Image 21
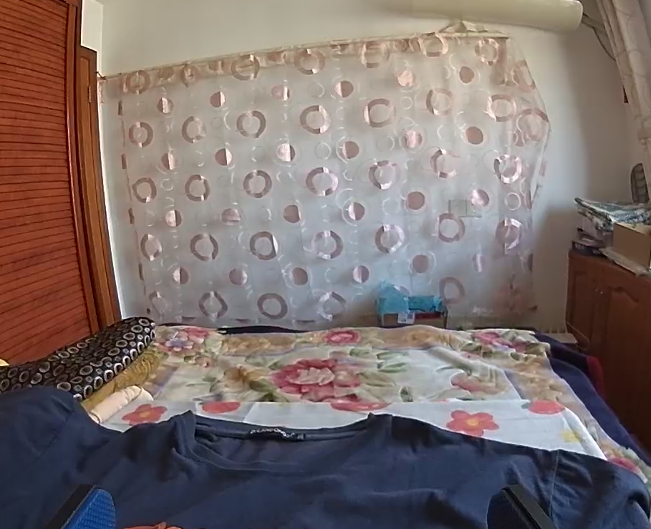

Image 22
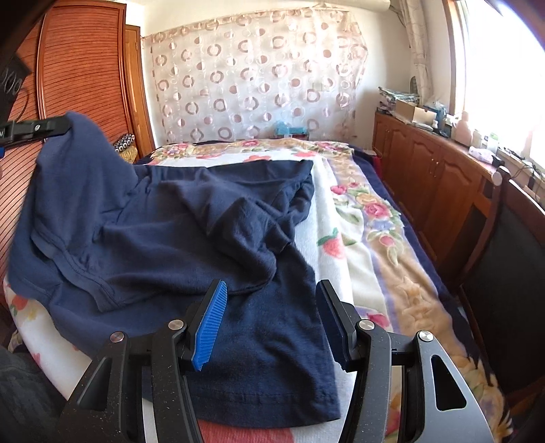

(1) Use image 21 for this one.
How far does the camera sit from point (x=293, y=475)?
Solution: about 0.328 m
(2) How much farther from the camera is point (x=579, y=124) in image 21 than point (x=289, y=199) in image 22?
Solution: 1.713 m
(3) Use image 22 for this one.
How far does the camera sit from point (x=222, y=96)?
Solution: about 1.747 m
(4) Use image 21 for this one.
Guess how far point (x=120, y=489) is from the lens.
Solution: about 0.313 m
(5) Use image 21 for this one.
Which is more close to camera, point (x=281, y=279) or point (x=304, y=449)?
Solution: point (x=304, y=449)
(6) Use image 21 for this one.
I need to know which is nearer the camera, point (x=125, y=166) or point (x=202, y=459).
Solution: point (x=202, y=459)
